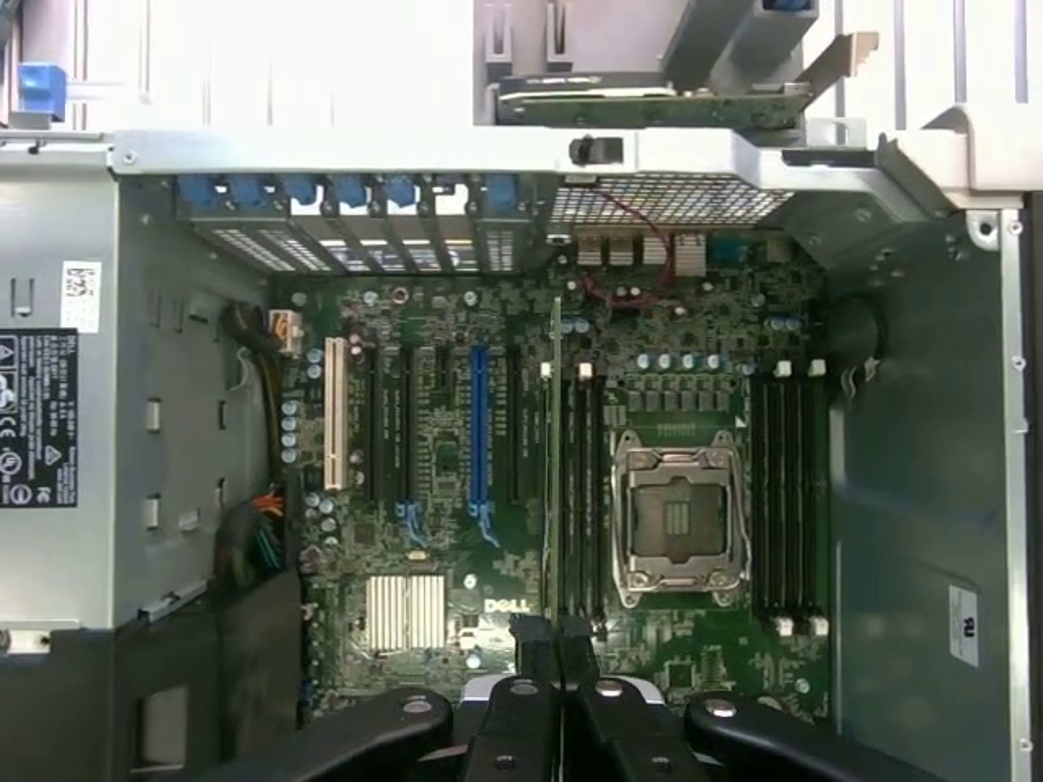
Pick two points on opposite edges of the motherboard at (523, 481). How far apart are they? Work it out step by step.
Real size ~ 30.7 cm
Opposite edges: (304, 486), (827, 475)
Size in the image = sqrt((827 - 304)**2 + (486 - 475)**2) = 523 px
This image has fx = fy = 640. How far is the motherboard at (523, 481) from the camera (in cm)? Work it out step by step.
Depth = focal length * real size / size in the image = 640 * 30.7 / 523 = 37.6 cm
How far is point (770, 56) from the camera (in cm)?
39.4
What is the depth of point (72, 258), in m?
0.229
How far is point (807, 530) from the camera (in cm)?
37.6
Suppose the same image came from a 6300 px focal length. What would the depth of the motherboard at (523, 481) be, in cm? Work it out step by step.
Depth = focal length * real size / size in the image = 6300 * 30.7 / 523 = 369.8 cm
